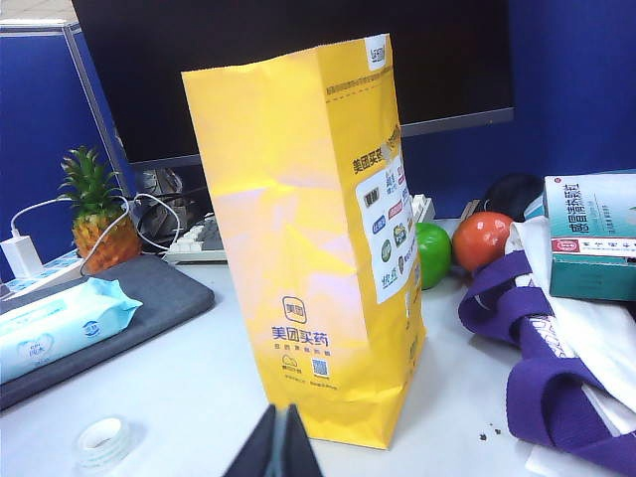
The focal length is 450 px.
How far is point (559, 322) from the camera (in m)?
0.344
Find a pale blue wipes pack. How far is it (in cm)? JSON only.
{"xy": [45, 330], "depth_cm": 49.9}
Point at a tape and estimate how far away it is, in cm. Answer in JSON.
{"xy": [104, 442], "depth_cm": 40.3}
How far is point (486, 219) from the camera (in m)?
0.506
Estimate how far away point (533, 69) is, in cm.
61.9
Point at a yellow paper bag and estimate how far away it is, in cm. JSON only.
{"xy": [296, 129], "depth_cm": 25.7}
